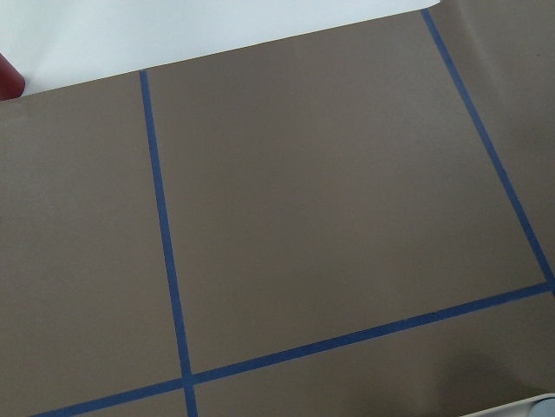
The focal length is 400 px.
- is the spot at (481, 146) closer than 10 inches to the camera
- no
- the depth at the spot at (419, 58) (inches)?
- Roughly 21.2 inches.
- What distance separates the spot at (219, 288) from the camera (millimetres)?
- The depth is 444 millimetres.
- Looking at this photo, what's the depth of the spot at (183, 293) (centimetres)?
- Looks like 44.4 centimetres.
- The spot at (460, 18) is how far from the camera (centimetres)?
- The depth is 55.5 centimetres.
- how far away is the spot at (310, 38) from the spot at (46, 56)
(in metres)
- ~0.466 metres
